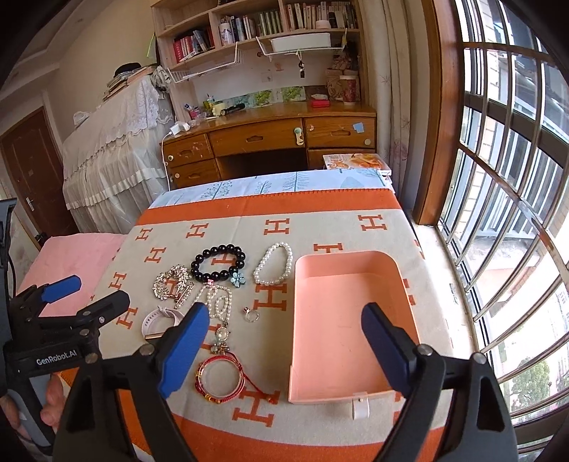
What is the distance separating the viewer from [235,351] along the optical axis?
0.793 ft

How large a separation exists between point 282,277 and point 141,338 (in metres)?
0.246

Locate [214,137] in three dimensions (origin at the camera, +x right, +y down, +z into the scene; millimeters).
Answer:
(-363, -556, 985)

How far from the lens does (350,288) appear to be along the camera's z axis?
0.280m

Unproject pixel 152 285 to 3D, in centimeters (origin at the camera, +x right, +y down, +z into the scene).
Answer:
(-24.1, 7.4, 33.8)

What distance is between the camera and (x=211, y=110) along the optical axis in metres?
1.195

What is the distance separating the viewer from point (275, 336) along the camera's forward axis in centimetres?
25.1

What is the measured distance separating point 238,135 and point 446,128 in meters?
0.920

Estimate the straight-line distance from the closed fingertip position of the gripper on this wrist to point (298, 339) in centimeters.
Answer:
13.3

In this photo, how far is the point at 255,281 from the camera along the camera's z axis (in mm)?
316

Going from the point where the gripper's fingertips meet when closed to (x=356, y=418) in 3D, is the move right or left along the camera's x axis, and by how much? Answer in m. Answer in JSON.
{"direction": "right", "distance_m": 0.064}

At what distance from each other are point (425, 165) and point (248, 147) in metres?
0.821

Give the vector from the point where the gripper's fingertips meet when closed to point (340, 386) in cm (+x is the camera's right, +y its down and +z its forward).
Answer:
(5.7, 11.3, 6.1)

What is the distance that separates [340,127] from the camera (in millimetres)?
863

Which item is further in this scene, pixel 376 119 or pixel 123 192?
pixel 123 192

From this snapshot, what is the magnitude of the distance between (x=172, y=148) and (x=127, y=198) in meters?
0.539

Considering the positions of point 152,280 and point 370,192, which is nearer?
point 152,280

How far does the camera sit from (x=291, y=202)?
0.447 m

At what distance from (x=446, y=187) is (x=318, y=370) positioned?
84.8 centimetres

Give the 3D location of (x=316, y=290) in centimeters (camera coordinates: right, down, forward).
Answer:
(4.2, 6.1, 28.7)

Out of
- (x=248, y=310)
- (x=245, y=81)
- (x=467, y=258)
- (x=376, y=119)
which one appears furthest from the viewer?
(x=245, y=81)

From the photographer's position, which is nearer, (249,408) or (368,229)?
(249,408)

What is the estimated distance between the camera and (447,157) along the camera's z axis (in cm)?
59.3

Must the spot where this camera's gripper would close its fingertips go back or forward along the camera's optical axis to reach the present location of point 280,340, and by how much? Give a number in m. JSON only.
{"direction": "forward", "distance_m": 0.116}

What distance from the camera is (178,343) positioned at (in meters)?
0.074

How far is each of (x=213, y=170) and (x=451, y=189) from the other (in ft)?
3.875

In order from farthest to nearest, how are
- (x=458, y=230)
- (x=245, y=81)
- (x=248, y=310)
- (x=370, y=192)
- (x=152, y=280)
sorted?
(x=245, y=81) → (x=458, y=230) → (x=370, y=192) → (x=152, y=280) → (x=248, y=310)
